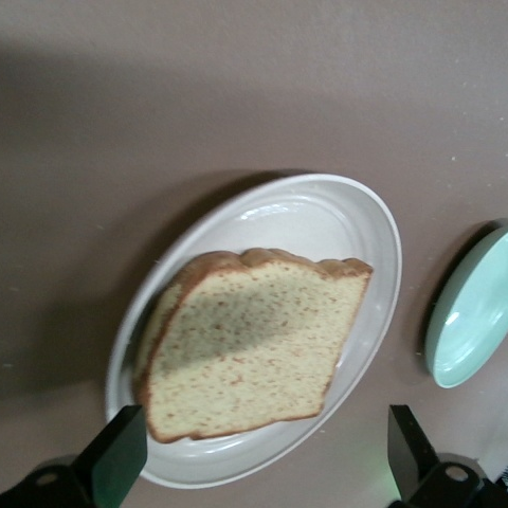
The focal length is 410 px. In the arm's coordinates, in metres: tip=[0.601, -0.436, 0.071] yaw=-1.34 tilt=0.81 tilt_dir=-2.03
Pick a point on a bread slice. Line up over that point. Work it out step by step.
Bread slice: at (247, 330)
Where the gripper would land: (196, 333)
Gap right in the picture ≈ 0.030 m
Gap up in the picture ≈ -0.017 m
Picture right, in the arm's axes = (cos(yaw), sin(yaw)) = (cos(-1.34), sin(-1.34)) = (0.229, -0.973)
Picture up, in the arm's axes = (-sin(yaw), cos(yaw)) = (0.973, 0.229)
Move = gap right × picture right + gap up × picture up = 0.030 × (0.229, -0.973) + (-0.017) × (0.973, 0.229) = (-0.010, -0.033) m
Goal = tip + move = (0.601, -0.436) + (-0.010, -0.033) = (0.591, -0.469) m
Length of the move = √((-0.010)² + (-0.033)²) = 0.034 m
Already lined up (within 0.02 m)? 0.034 ≥ 0.02, so no
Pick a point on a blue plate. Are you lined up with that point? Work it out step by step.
Blue plate: at (483, 298)
Where the gripper would land: (196, 333)
Gap right in the picture ≈ 0.352 m
Gap up in the picture ≈ -0.164 m (measured parallel to the ground, though from here the point appears above the landing spot)
Picture right, in the arm's axes = (cos(yaw), sin(yaw)) = (cos(-1.34), sin(-1.34)) = (0.229, -0.973)
Picture up, in the arm's axes = (-sin(yaw), cos(yaw)) = (0.973, 0.229)
Move = gap right × picture right + gap up × picture up = 0.352 × (0.229, -0.973) + (-0.164) × (0.973, 0.229) = (-0.079, -0.380) m
Goal = tip + move = (0.601, -0.436) + (-0.079, -0.380) = (0.522, -0.816) m
Length of the move = √((-0.079)² + (-0.380)²) = 0.388 m
Lined up (within 0.02 m)? 0.388 ≥ 0.02, so no
